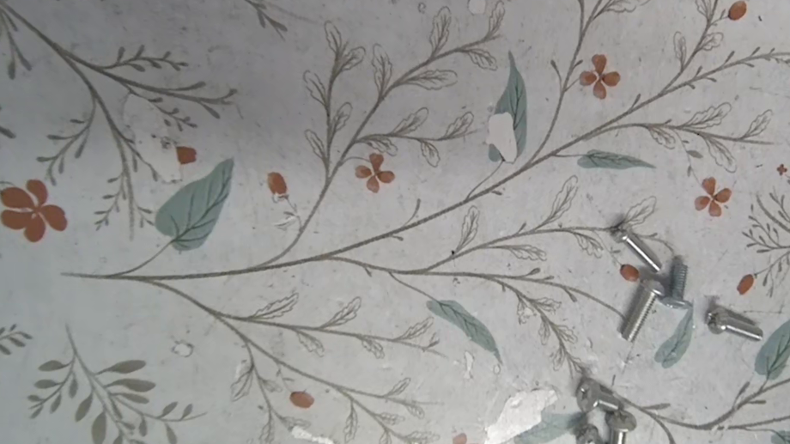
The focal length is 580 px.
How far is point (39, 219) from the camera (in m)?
0.184
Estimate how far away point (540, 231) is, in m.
0.210
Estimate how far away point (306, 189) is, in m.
0.196
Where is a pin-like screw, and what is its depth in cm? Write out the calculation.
Location: (629, 239)
Edges: (616, 226), (663, 270)
Span in the image = sqrt((663 - 616)**2 + (270 - 226)**2) = 64 px
Actual span ~ 2.4 cm
Depth = focal length * actual span / span in the image = 580 * 2.4 / 64 = 21.8 cm
